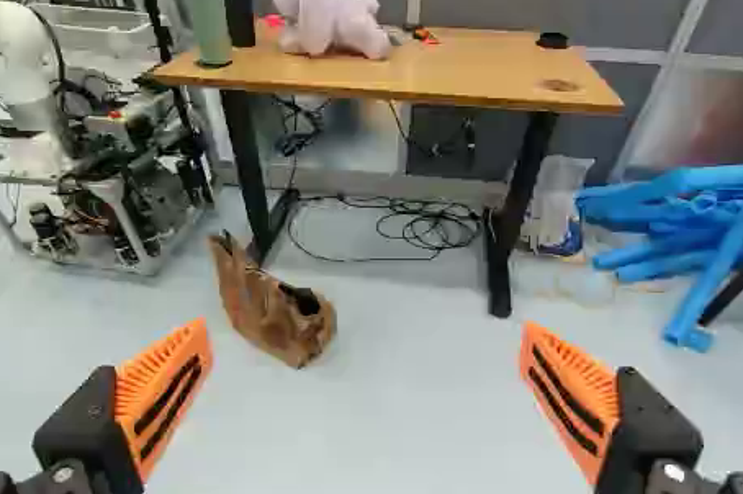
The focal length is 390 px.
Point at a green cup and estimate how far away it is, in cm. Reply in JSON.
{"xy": [207, 22], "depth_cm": 87.2}
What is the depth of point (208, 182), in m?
1.573
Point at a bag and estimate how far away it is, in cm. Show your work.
Pixel: (272, 309)
Endpoints: (215, 272), (327, 346)
Apparent size = sqrt((327 - 215)^2 + (346 - 272)^2) = 134 px
Actual size ≈ 37.6 cm
Distance = focal length * actual size / apparent size = 390 * 37.6 / 134 = 109.4 cm
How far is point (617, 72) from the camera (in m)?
1.310
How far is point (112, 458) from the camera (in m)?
0.113
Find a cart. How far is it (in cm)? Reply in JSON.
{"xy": [97, 211], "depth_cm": 127.2}
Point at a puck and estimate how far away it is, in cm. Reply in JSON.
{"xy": [550, 40], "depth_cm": 110.4}
